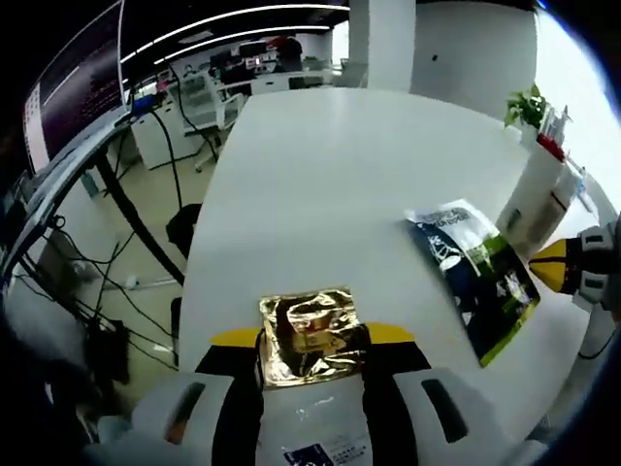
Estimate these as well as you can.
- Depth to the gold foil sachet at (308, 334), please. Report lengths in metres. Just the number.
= 0.111
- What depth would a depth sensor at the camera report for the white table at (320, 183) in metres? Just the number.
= 0.226
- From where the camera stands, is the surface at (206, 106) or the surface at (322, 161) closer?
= surface at (322, 161)
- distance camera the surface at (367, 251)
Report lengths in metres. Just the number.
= 0.161
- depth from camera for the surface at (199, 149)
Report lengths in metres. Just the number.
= 2.113
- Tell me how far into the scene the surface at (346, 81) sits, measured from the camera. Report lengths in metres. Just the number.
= 1.615
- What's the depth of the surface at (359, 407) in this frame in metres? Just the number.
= 0.085
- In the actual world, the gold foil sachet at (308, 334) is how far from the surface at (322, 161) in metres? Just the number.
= 0.217
